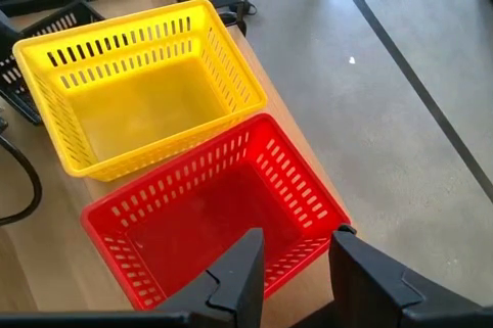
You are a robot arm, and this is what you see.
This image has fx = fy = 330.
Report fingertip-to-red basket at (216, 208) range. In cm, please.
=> 18.9 centimetres.
